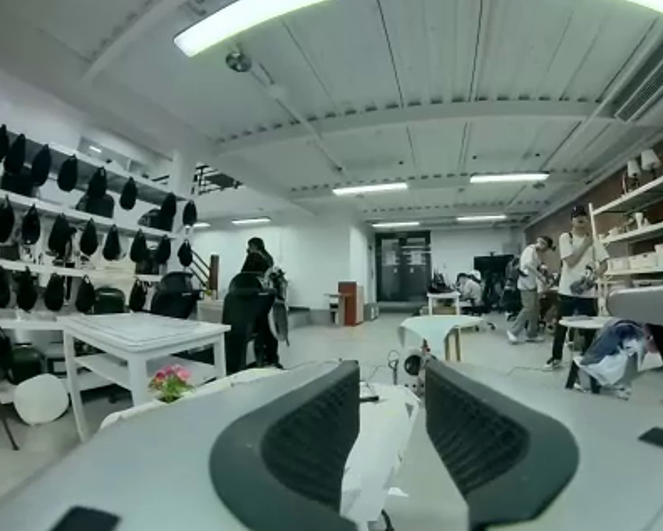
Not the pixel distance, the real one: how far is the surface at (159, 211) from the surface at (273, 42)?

The surface at (273, 42) lies at a distance from the surface at (159, 211) of about 190.1 cm.

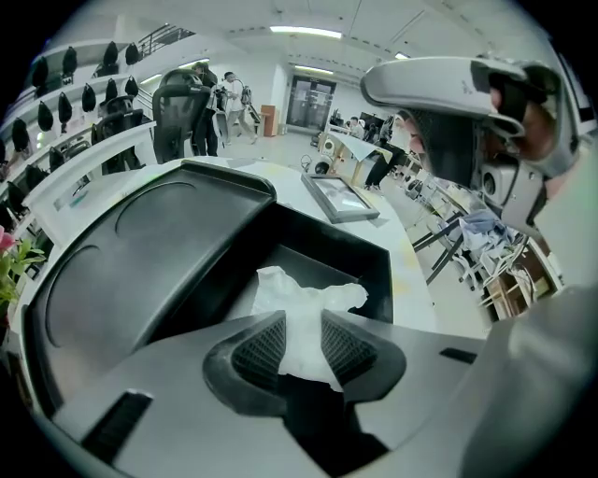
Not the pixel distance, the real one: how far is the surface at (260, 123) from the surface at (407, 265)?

The surface at (407, 265) lies at a distance from the surface at (260, 123) of about 505.1 cm.

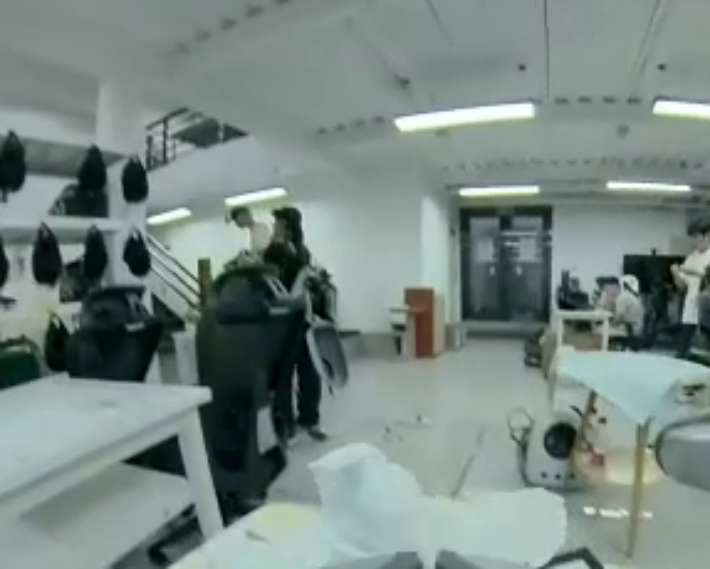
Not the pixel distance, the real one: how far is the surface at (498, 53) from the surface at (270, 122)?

The surface at (270, 122) lies at a distance from the surface at (498, 53) of about 230.0 cm.

